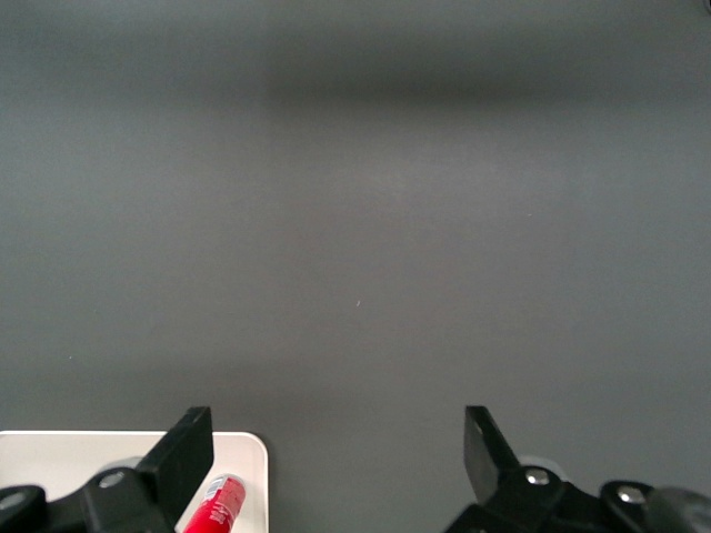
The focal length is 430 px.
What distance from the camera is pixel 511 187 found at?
22.31 inches

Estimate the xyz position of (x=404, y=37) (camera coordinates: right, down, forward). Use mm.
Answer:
(57, -297, 548)

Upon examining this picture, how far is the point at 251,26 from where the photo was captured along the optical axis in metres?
0.541

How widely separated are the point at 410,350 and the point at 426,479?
7.25 inches

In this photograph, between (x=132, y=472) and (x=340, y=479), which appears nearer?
(x=132, y=472)

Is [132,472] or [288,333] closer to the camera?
[132,472]

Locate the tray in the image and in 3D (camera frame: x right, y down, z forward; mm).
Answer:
(68, 466), at (-394, 270, 571)

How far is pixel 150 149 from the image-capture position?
54.7 cm

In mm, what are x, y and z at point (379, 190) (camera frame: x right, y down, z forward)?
(24, -100, 561)

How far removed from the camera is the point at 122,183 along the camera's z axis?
21.60 inches

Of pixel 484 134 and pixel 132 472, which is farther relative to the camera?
pixel 484 134

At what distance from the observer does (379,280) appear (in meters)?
0.569

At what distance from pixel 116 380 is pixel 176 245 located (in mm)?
198

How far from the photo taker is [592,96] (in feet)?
1.843

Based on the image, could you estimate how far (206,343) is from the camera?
566 millimetres

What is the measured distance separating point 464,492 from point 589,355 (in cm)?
25.7

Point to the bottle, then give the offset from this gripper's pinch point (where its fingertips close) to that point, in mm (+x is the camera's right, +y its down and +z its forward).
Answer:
[217, 504], offset (-166, 238, 364)

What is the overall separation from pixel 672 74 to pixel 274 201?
1.815 ft

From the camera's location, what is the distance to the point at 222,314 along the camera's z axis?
564mm
